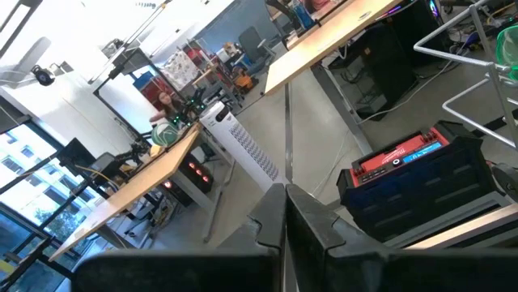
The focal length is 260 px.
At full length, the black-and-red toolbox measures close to 52 cm.
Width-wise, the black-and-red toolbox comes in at 34 cm.
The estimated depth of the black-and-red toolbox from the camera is 99 cm.
